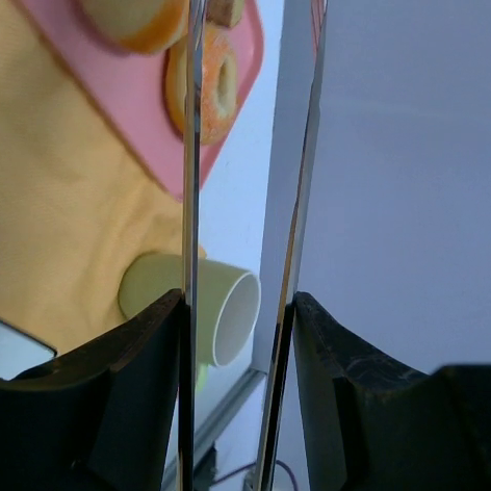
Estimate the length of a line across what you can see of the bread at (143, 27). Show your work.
Actual size ≈ 5.7 cm
Endpoints: (96, 27), (186, 27)
Size in the image = 186 − 96 = 90 px
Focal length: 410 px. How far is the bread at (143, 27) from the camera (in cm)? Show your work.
Distance from the camera = focal length × actual size ÷ size in the image = 410 × 5.7 ÷ 90 = 26.0 cm
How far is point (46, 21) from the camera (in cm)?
22.6
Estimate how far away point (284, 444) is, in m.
0.84
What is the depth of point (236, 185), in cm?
50.0
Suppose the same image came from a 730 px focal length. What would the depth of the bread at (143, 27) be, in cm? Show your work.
Distance from the camera = focal length × actual size ÷ size in the image = 730 × 5.7 ÷ 90 = 46.2 cm
